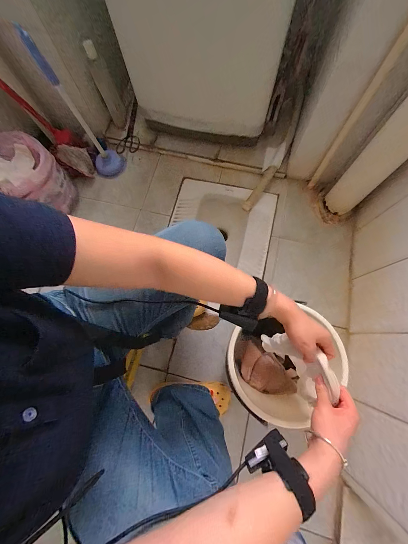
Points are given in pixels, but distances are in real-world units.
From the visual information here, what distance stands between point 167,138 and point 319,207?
2.416 feet

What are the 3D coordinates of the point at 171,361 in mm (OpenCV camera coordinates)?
(-115, 316, 767)

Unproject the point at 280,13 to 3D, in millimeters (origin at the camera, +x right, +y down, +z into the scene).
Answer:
(207, -695, 585)

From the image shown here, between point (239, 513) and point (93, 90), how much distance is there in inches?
52.91

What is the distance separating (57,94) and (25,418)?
3.082 ft

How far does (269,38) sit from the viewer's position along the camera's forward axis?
0.65 metres

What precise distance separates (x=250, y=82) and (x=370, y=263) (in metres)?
0.77

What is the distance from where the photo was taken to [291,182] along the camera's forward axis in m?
0.95

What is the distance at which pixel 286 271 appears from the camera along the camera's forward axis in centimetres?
85.4

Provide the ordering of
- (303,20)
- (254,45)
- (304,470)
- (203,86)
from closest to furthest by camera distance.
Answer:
(304,470) → (254,45) → (303,20) → (203,86)

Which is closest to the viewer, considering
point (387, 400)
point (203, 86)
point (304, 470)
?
point (304, 470)

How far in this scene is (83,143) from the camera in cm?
93.4

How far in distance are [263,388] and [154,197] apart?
852 mm

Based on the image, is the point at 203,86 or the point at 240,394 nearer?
the point at 240,394

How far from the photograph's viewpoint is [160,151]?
101.0cm

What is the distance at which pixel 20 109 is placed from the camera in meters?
0.80

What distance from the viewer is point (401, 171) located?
670 millimetres

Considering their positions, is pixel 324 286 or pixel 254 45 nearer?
pixel 254 45

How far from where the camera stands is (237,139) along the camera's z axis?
940 mm

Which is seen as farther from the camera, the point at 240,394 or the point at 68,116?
the point at 68,116

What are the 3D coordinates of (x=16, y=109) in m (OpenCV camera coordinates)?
(-0.686, -0.594, 0.796)

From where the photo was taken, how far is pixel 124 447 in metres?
0.39

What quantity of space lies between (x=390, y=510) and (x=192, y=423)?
1.566ft
